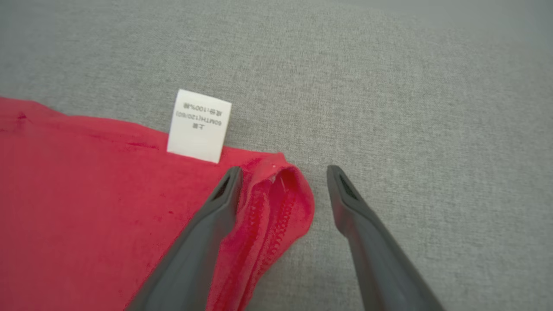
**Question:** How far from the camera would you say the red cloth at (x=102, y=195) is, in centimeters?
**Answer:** It's 10 cm away.

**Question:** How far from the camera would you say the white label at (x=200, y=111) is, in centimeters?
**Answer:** It's 10 cm away.

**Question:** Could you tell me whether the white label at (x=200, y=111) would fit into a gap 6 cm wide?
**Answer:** yes

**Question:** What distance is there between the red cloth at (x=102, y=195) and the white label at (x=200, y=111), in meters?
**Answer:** 0.06 m

